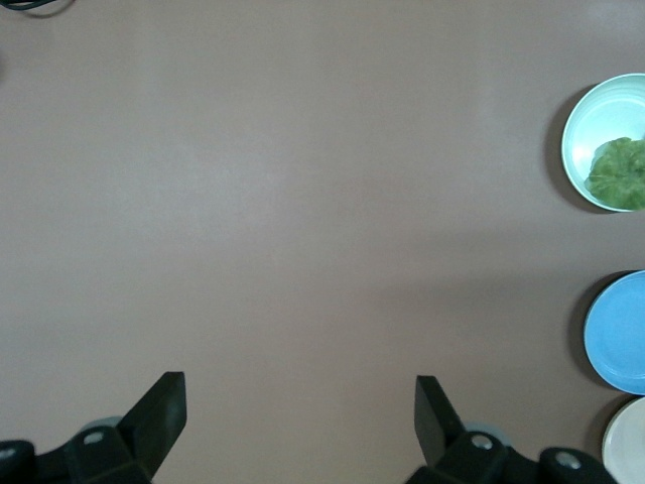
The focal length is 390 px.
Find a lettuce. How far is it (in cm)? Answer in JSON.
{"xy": [619, 172], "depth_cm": 59.0}
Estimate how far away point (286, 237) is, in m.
0.619
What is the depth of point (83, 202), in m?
0.622
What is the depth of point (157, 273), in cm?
62.9
